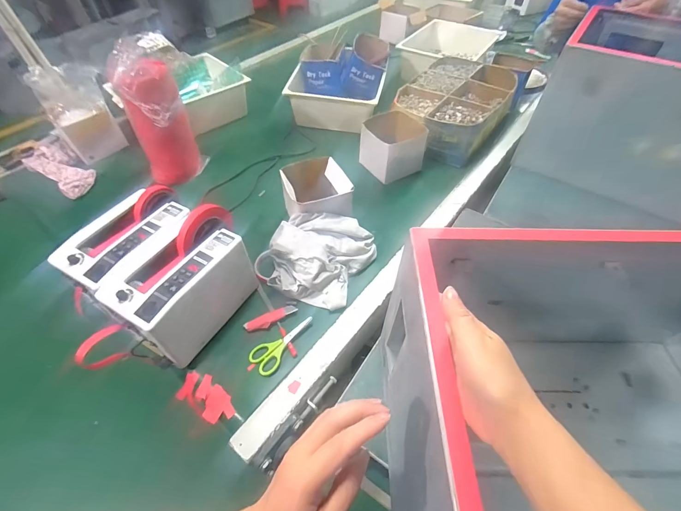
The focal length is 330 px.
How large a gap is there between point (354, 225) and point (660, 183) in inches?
27.53

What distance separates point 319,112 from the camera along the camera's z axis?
99.6 cm

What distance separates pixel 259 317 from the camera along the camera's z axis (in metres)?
0.64

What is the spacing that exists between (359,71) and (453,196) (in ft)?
1.75

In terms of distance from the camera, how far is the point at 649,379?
22.22 inches

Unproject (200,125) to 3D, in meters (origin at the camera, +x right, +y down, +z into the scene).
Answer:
(-0.416, -0.387, 0.990)

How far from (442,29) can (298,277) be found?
51.66 inches

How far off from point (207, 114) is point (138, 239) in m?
0.57

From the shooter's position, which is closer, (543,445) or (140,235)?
(543,445)

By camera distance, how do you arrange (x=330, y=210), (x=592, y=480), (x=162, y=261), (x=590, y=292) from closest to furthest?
(x=592, y=480), (x=590, y=292), (x=162, y=261), (x=330, y=210)

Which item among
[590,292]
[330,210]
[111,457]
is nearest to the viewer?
[590,292]

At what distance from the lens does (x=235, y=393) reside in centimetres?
57.4

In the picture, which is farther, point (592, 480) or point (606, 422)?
point (606, 422)

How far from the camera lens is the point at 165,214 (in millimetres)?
634

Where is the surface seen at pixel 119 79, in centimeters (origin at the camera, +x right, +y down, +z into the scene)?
(-44.9, -35.9, 67.9)

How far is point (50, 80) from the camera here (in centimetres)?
88.0

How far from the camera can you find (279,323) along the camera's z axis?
0.64 m

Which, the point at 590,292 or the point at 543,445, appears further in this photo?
the point at 590,292

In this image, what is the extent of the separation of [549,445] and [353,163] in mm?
836

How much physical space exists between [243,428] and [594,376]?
59.8 centimetres

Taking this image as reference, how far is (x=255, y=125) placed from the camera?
1344 mm

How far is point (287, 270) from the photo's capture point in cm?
67.7

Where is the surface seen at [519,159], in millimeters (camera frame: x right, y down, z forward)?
(487, -262, 910)
